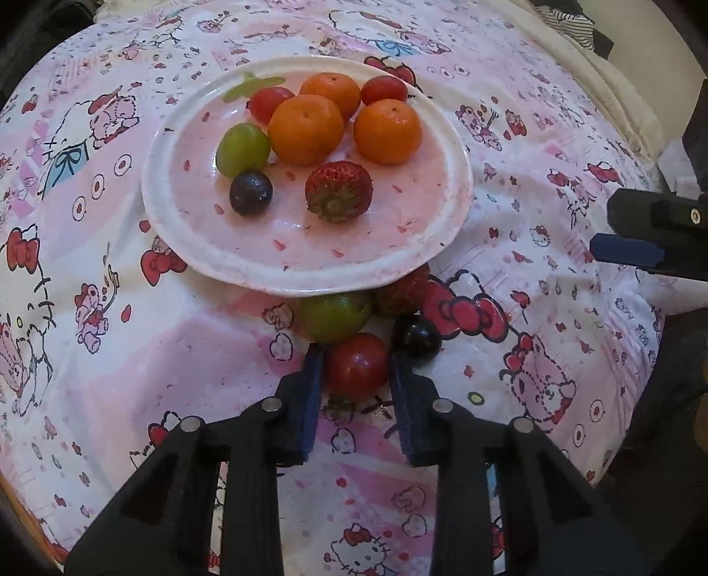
After rotating the picture a whole turn, is the green grape @ x=244, y=146 on the left or right of the round glossy red tomato @ x=357, y=364?
[1] left [2] right
1
Consider two statements: the round glossy red tomato @ x=357, y=364 is to the right of the green grape @ x=244, y=146, and the round glossy red tomato @ x=357, y=364 is to the left of the green grape @ x=244, y=146. Which statement holds, the second claim or the first claim?
[1] the first claim [2] the second claim
1
